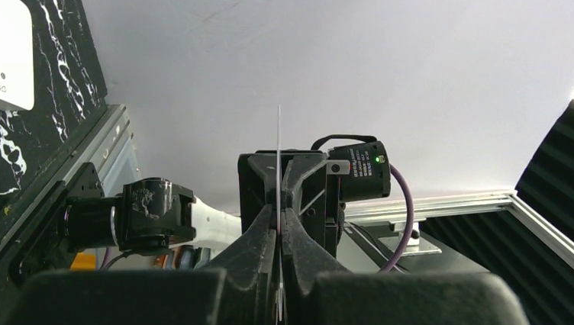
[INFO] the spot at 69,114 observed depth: 17 inches.
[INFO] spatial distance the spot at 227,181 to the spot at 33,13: 18 inches.
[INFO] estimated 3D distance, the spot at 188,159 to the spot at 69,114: 11 inches.
